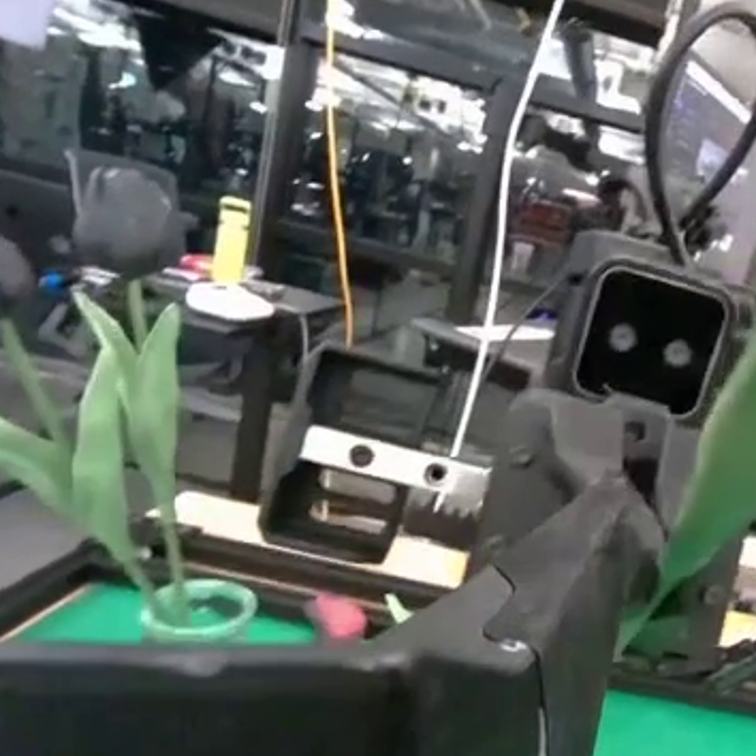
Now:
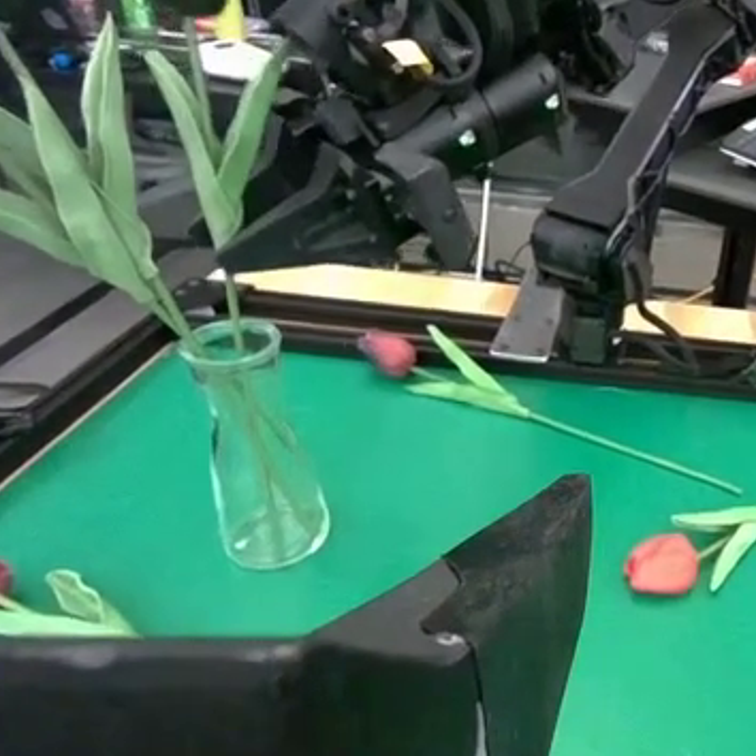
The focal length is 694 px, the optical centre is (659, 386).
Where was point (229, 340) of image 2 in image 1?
[194, 606]
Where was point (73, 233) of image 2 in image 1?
[78, 482]
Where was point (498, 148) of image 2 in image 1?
moved
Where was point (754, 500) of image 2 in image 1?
out of view
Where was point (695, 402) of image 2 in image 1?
[657, 708]
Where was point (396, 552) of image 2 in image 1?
out of view
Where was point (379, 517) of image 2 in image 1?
out of view
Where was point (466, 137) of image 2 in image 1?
moved
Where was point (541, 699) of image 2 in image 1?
on the gripper
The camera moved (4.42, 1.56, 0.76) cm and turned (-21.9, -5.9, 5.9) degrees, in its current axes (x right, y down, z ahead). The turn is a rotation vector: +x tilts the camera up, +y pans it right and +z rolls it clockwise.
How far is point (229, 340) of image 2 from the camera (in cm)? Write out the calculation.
In image 1: (194, 606)
Lens distortion: small
Without the rotation = (194, 606) rotated by (21.9, 5.9, -5.9) degrees = (321, 367)
Shift in x = 321 - 229 = 92 px
Pixels from centre = 321 - 659 = -338 px
Depth = (focal length * move right - pixels from centre * move ahead) / shift = (694 * 4.42 - (-338) * 0.76) / 92 = (3067.48 - (-256.88)) / 92 = 3324.36 / 92 = 36.1 cm
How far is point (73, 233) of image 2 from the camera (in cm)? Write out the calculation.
In image 1: (78, 482)
Lens distortion: too large to triangulate
Depth by eye ≈ 29.3 cm
